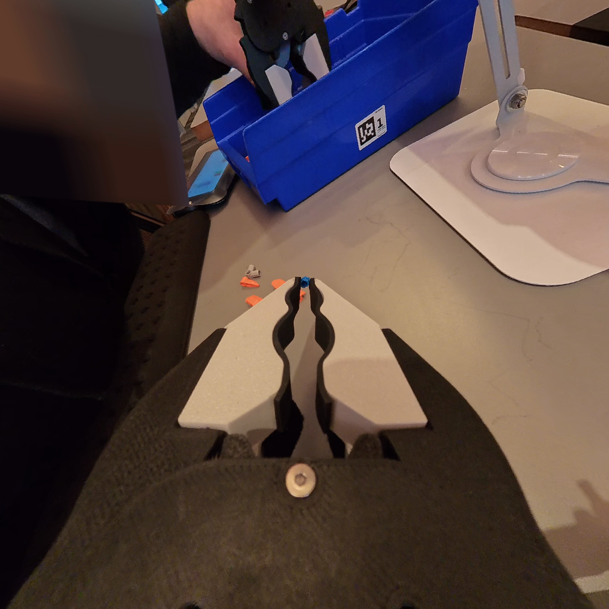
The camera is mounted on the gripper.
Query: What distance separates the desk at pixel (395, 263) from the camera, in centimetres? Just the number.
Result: 22.1
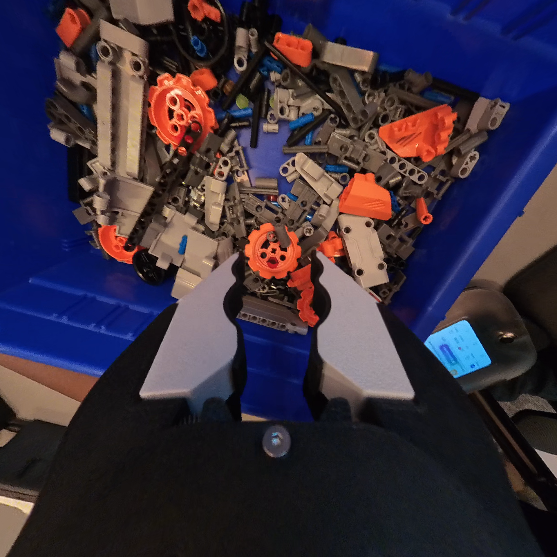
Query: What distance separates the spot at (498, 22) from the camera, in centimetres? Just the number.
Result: 9.5
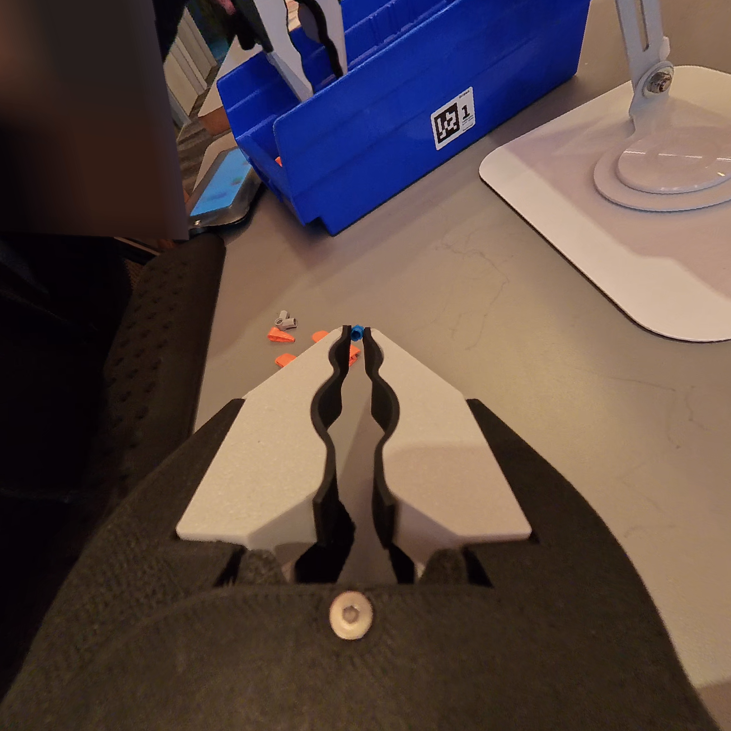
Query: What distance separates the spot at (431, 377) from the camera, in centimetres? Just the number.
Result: 10.4
